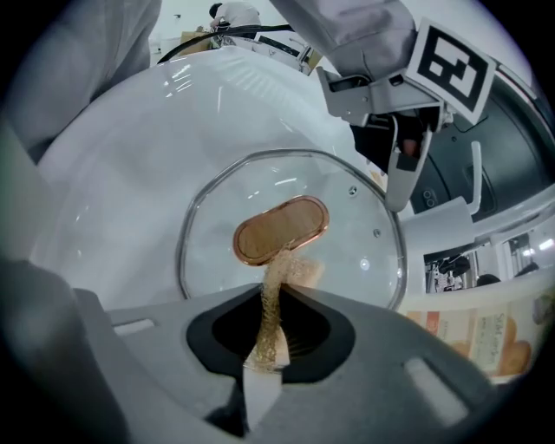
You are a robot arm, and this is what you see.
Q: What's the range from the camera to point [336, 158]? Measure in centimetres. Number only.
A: 26.7
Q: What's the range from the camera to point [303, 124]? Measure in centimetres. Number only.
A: 23.3
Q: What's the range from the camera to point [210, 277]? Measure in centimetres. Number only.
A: 18.4
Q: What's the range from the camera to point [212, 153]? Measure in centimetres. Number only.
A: 21.8
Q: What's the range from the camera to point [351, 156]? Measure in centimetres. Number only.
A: 23.8
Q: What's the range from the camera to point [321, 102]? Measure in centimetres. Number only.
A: 28.9
